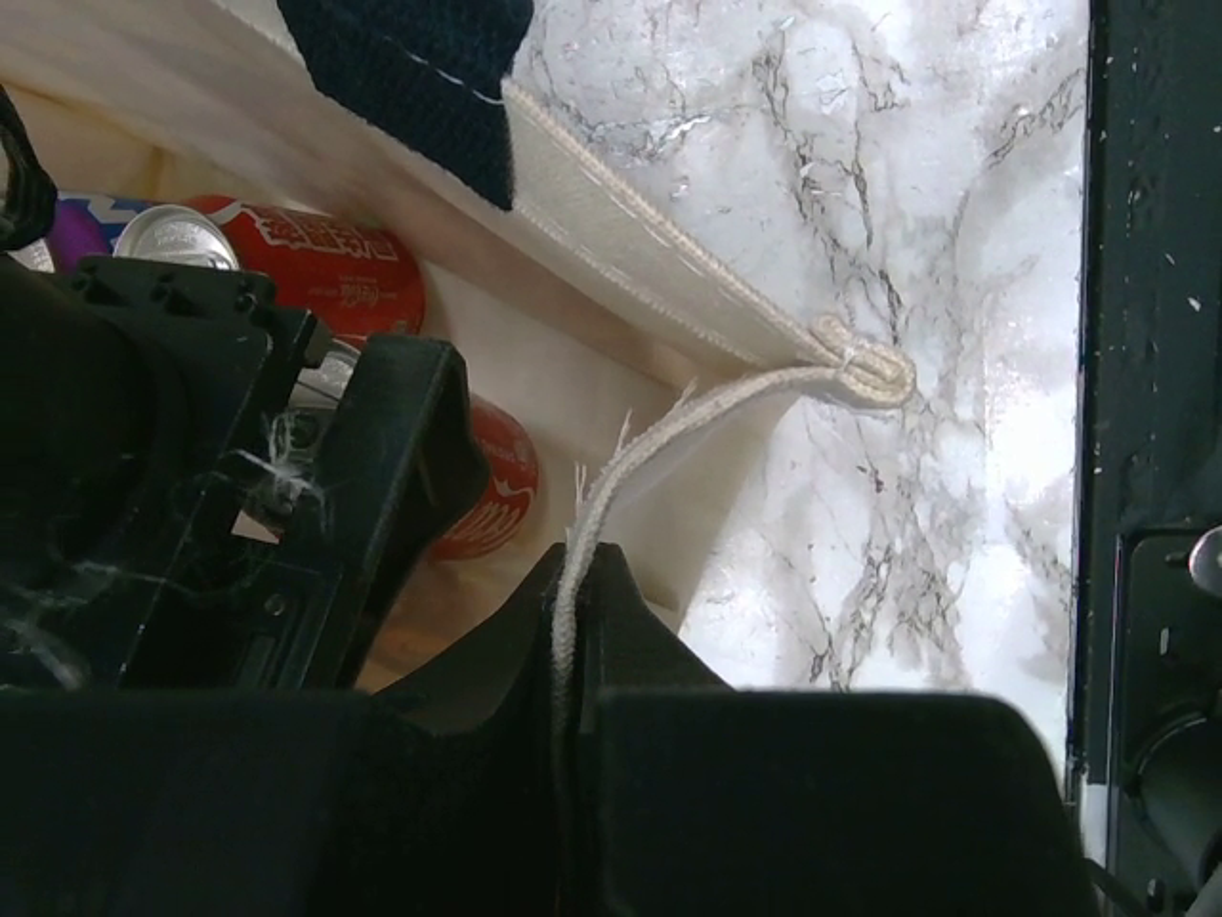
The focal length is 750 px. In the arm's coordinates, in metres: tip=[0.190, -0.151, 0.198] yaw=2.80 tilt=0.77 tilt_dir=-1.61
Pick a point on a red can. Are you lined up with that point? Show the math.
Red can: at (499, 516)
Going straight down, the gripper lands at: (717, 450)
Gap right in the image: about -0.076 m
Gap up in the image: about -0.021 m
Image right, in the arm's axes = (cos(yaw), sin(yaw)) = (cos(2.80), sin(2.80)) = (-0.942, 0.335)
Image up, in the arm's axes = (-sin(yaw), cos(yaw)) = (-0.335, -0.942)
Move = gap right * image right + gap up * image up = -0.076 * (-0.942, 0.335) + (-0.021) * (-0.335, -0.942) = (0.079, -0.006) m
New position = tip + move = (0.190, -0.151) + (0.079, -0.006) = (0.269, -0.157) m
Length of the move = sqrt(0.079^2 + (-0.006)^2) = 0.079 m
Lined up (within 0.02 m)? 0.079 >= 0.02, so no
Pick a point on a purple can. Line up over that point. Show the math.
Purple can: at (90, 220)
Going straight down, the gripper lands at: (717, 450)
Gap right in the image: about -0.214 m
Gap up in the image: about 0.092 m
Image right, in the arm's axes = (cos(yaw), sin(yaw)) = (cos(2.80), sin(2.80)) = (-0.942, 0.335)
Image up, in the arm's axes = (-sin(yaw), cos(yaw)) = (-0.335, -0.942)
Move = gap right * image right + gap up * image up = -0.214 * (-0.942, 0.335) + 0.092 * (-0.335, -0.942) = (0.171, -0.158) m
New position = tip + move = (0.190, -0.151) + (0.171, -0.158) = (0.361, -0.309) m
Length of the move = sqrt(0.171^2 + (-0.158)^2) = 0.233 m
Lined up before moving (within 0.02 m)? 0.233 >= 0.02, so no
